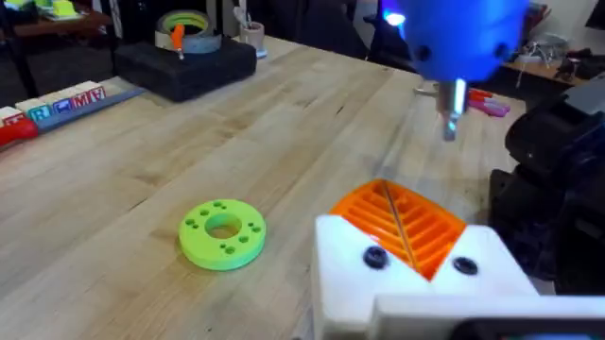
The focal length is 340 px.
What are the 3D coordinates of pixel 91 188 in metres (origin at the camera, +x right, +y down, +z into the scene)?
(-0.251, 0.018, 0.414)

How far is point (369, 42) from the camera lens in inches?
86.92

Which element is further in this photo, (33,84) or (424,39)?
(33,84)

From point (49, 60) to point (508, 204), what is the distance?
10.461 ft

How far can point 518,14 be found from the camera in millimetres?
117

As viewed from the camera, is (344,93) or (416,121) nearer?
(416,121)

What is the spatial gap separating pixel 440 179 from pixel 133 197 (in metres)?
0.421

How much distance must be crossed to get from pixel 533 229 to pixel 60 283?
0.495m

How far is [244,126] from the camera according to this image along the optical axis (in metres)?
0.577

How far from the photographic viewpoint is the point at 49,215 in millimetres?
373

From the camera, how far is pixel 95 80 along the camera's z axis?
94.87 inches

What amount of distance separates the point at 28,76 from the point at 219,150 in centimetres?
49.9

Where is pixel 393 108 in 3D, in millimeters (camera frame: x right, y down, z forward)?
(193, -135, 709)

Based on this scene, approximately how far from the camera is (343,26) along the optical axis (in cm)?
187.8

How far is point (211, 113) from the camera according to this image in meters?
0.597

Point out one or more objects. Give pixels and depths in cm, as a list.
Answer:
- lime disc [224,232]: 37.2 cm

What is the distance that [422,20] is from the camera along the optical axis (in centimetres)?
12.1

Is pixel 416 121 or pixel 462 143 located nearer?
pixel 462 143
